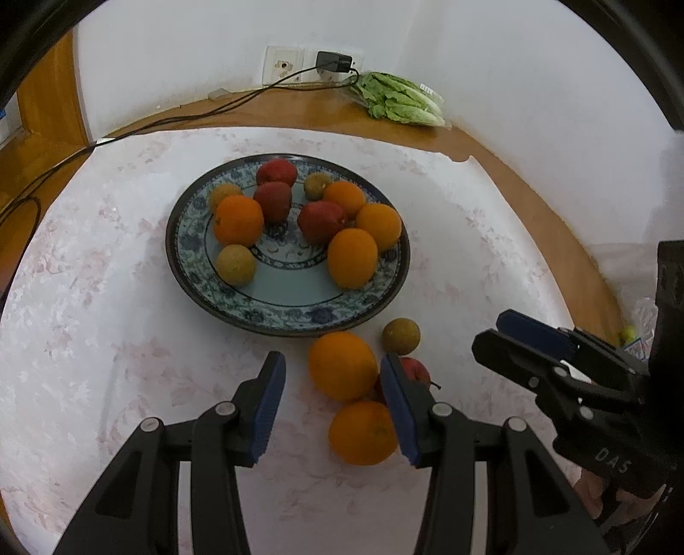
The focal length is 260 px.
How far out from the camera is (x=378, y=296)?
16.3 cm

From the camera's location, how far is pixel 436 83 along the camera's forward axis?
0.488m

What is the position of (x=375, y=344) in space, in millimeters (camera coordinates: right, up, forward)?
(29, -34, 162)

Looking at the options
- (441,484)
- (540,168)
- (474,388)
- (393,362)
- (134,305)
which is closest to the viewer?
(441,484)

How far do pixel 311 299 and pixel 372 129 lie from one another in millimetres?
333

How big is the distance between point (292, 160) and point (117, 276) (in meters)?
0.179

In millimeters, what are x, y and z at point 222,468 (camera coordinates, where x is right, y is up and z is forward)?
(-27, -45, 51)

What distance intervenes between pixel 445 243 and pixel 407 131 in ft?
0.953

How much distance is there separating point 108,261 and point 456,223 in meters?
0.328

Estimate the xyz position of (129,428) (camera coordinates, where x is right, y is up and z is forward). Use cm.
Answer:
(-11.1, -7.6, 9.7)

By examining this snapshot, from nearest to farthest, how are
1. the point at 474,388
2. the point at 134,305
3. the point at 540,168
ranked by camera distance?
the point at 134,305, the point at 474,388, the point at 540,168

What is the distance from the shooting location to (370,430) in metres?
0.104

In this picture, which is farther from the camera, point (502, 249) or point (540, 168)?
point (540, 168)

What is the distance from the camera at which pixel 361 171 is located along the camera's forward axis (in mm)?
264

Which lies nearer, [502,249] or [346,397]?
[346,397]

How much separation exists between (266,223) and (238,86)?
0.387 m

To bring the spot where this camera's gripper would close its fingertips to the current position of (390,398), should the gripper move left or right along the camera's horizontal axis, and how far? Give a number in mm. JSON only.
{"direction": "right", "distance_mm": 25}

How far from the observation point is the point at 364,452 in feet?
0.335

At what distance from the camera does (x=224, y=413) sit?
72 millimetres

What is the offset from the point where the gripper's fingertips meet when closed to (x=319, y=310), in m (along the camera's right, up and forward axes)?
(-0.006, 0.023, 0.026)

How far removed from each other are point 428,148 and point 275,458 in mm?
459

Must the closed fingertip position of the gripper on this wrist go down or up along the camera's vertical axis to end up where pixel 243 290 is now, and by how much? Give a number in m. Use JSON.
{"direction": "up", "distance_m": 0.035}

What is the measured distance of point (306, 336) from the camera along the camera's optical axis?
0.134 meters

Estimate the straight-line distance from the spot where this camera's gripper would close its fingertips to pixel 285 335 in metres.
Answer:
0.026

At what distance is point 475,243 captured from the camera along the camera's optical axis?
0.799 feet

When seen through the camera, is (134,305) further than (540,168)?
No

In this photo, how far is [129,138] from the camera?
23.4 cm
